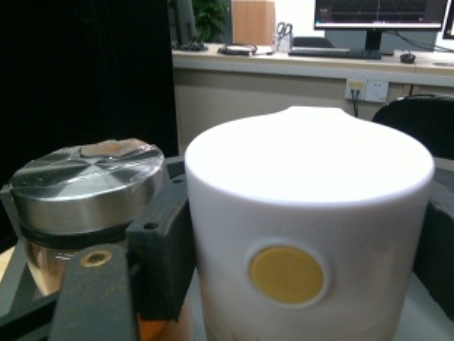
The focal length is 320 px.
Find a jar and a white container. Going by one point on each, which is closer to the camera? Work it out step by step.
Jar: at (86, 181), depth: about 13.5 cm
White container: at (304, 190), depth: about 6.1 cm
Comparison: 6.1 < 13.5
Answer: white container
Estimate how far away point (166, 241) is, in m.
0.071
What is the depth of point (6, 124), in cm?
118.1
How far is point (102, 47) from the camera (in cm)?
132.4
